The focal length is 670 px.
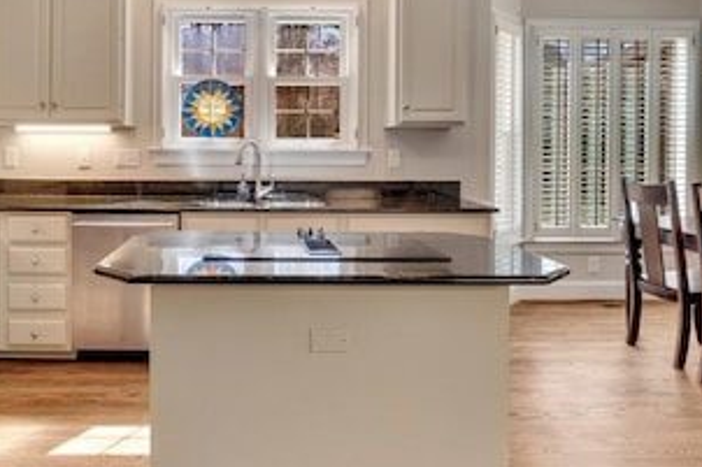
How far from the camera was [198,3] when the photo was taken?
163 inches

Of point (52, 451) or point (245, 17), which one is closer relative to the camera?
point (52, 451)

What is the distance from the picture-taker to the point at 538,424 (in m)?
3.25

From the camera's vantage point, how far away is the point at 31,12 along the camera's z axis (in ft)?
12.1

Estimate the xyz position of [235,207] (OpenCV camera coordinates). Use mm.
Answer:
(-661, -153, 3704)

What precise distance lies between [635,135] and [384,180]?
2.30m

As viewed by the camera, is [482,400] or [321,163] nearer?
[482,400]

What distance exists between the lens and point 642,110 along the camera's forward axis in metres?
5.57

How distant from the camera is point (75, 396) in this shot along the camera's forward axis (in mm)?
3235

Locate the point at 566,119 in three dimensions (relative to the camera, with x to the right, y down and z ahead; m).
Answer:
(1.65, -0.93, 5.48)

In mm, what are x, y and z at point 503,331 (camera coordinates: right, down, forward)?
(420, 266, 2061)

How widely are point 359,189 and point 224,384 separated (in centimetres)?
265

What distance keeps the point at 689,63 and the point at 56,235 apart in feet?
16.2

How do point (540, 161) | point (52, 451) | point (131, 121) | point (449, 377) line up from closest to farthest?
point (449, 377), point (52, 451), point (131, 121), point (540, 161)

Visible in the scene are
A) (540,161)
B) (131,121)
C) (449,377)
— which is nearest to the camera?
(449,377)

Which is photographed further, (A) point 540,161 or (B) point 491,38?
(A) point 540,161

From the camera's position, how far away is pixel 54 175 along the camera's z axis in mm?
4142

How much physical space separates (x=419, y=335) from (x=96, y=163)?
292 cm

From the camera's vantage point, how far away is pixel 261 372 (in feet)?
6.50

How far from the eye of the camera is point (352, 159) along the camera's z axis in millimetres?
4438

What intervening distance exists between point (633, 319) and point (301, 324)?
3.10 metres

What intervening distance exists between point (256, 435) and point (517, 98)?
4056mm

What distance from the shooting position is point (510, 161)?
17.6 feet
